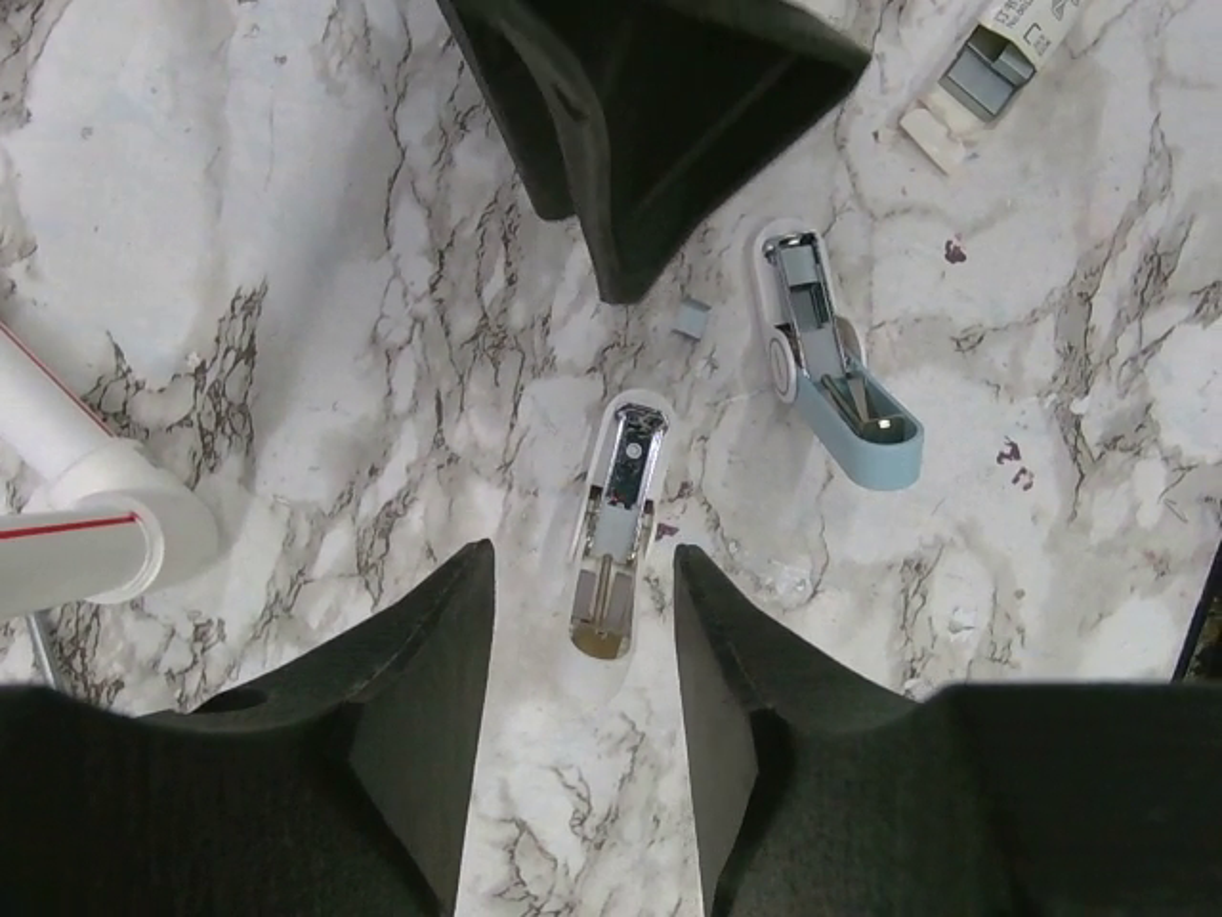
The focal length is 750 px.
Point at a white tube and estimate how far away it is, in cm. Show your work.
Location: (73, 554)
Opposite edges: (66, 513), (76, 598)
Apparent span = √((76 - 66)² + (598 - 513)²) = 86 px
Real span ≈ 2.3 cm
Depth = focal length · real span / apparent span = 750 · 2.3 / 86 = 20.1 cm
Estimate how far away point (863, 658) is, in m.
0.284
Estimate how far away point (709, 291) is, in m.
0.278
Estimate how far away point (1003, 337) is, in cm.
28.5
